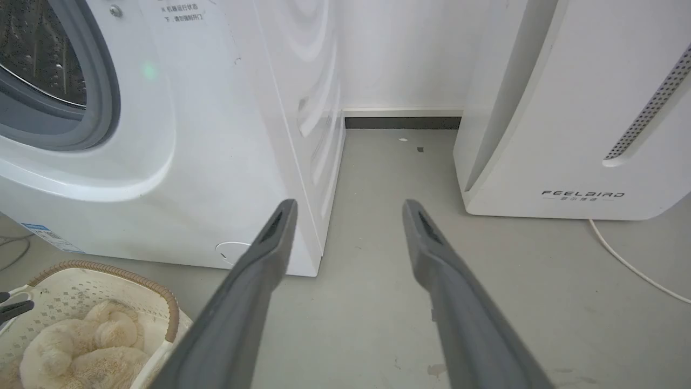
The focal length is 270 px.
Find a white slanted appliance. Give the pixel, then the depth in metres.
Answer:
(567, 108), 0.354 metres

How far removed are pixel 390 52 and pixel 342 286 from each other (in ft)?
1.887

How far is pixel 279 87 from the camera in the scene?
11.21 inches

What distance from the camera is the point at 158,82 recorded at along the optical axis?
249 millimetres

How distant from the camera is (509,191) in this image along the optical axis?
0.498 meters

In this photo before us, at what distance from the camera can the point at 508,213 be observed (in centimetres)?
55.0

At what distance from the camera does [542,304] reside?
0.450m

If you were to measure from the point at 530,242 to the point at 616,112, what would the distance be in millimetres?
281

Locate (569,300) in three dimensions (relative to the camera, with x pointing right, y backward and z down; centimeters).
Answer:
(39.3, -44.8, 19.2)

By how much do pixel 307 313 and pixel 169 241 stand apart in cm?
27.3

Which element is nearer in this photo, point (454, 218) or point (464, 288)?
point (464, 288)

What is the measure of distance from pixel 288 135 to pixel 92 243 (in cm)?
51.7

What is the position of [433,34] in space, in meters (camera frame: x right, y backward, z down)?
(0.213, -0.627, -0.374)

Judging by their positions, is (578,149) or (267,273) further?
(578,149)

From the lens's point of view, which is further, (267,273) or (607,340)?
(607,340)

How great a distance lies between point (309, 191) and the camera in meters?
0.409

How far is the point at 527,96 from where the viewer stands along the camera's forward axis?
362mm

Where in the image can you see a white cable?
[631, 265]

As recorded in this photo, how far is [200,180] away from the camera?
31.7 centimetres
